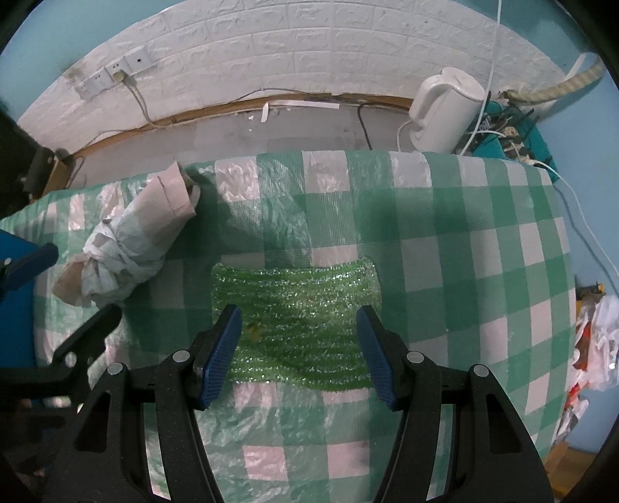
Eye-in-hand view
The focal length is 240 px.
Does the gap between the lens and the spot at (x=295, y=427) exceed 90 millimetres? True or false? true
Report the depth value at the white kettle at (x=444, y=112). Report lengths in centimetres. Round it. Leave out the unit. 42
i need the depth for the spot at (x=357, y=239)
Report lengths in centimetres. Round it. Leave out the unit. 15
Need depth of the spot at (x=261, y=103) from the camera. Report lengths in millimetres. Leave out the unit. 637
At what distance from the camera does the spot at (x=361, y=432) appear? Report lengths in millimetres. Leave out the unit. 125
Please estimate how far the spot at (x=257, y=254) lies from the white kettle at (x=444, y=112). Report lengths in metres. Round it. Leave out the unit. 0.57
